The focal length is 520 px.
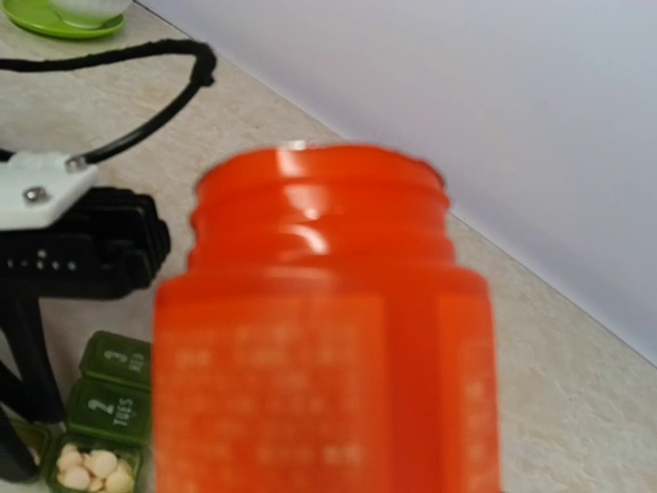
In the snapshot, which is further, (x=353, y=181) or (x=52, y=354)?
(x=52, y=354)

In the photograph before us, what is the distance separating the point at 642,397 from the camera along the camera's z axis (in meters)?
0.442

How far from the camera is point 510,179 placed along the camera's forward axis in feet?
1.819

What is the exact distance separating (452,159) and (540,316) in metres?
0.206

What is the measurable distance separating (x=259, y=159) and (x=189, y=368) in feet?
0.092

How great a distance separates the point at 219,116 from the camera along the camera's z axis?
538 millimetres

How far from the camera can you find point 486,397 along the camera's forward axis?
0.220ft

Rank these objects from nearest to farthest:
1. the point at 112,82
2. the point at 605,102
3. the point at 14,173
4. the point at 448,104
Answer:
the point at 14,173
the point at 605,102
the point at 112,82
the point at 448,104

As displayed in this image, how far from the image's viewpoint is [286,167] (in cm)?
6.6

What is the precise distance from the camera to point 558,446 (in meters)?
0.356

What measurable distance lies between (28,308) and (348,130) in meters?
0.505

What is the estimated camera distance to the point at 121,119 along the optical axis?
0.466 m

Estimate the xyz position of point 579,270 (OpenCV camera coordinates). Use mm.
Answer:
(282, 27, 543)

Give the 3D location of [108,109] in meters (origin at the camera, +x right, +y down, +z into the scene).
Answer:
(-0.206, -0.131, 0.471)

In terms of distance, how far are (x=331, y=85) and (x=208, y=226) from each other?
599 millimetres

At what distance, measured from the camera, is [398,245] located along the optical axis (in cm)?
6.5

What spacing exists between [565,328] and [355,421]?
487mm

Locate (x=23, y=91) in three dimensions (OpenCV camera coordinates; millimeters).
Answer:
(-282, -145, 441)

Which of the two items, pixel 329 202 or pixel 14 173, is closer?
pixel 329 202

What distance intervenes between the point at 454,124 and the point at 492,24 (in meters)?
0.117

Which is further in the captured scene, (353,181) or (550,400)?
(550,400)

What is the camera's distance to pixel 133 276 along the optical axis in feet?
0.464

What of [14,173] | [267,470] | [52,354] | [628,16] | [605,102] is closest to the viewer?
[267,470]
